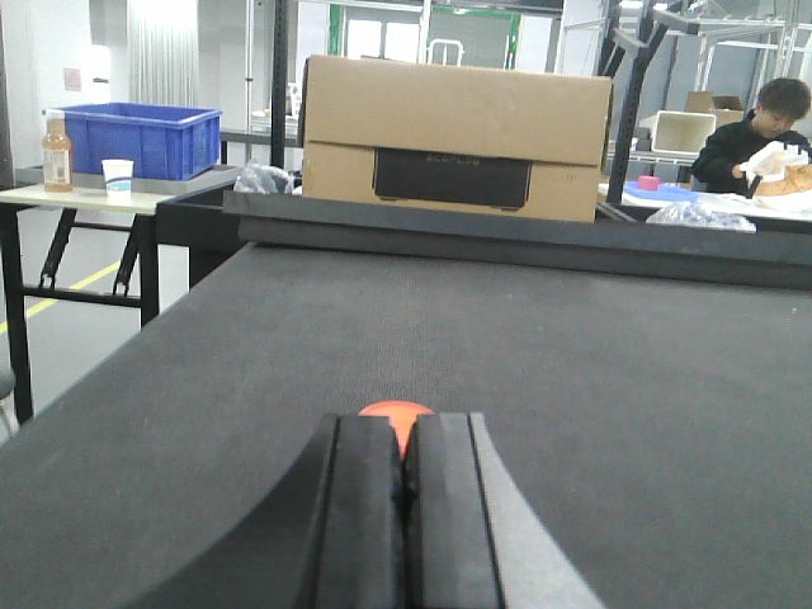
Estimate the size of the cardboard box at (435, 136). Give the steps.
Real span ≈ 44.6 cm
Edges: (304, 126), (603, 151)
Apparent span = √((603 − 304)² + (151 − 126)²) = 300 px
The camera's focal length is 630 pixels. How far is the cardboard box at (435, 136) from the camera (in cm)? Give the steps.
Distance from the camera = focal length × real span / apparent span = 630 × 44.6 / 300 = 93.7 cm
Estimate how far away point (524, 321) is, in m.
0.717
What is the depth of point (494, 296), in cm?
80.0
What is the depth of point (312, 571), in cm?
7.3
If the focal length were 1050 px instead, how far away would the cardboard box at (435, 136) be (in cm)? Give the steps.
Distance from the camera = focal length × real span / apparent span = 1050 × 44.6 / 300 = 156.1 cm
